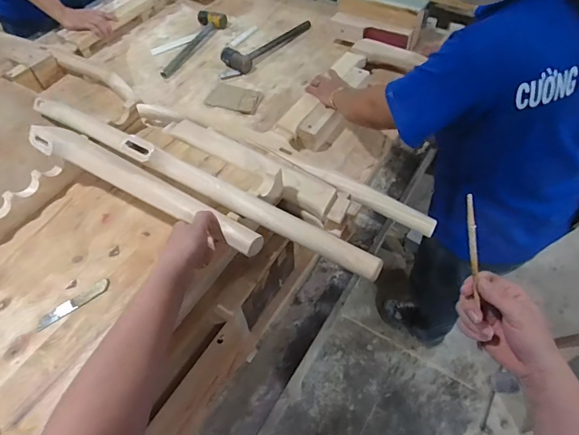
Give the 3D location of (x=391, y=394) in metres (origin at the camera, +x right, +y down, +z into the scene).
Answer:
(0.344, 0.596, 1.308)

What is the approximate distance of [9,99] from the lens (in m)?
0.890

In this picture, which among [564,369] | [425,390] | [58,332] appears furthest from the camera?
[425,390]

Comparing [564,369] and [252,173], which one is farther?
[252,173]

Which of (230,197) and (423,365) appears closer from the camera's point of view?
(230,197)

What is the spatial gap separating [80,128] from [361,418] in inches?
47.70

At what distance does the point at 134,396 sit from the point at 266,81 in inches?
37.20

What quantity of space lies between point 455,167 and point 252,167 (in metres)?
0.380

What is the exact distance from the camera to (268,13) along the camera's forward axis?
4.333ft

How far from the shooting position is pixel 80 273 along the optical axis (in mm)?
573

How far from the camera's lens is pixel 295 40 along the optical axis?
1209 millimetres

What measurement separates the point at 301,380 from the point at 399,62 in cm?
105.1

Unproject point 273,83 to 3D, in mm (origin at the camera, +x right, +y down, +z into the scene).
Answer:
(-45, -374, 1087)

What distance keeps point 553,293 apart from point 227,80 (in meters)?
1.433

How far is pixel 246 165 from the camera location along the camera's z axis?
694mm

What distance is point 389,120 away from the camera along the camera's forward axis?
70.2cm

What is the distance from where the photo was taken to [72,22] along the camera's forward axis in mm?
1206

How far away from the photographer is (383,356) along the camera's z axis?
4.632 feet

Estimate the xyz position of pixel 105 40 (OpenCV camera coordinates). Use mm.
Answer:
(-584, -561, 1231)

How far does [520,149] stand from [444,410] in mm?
1014

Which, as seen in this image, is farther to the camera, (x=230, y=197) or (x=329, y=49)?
(x=329, y=49)

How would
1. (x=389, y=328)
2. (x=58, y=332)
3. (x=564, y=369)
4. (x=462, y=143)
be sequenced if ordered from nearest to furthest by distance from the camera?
(x=564, y=369)
(x=58, y=332)
(x=462, y=143)
(x=389, y=328)

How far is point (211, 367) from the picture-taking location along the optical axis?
2.049 feet
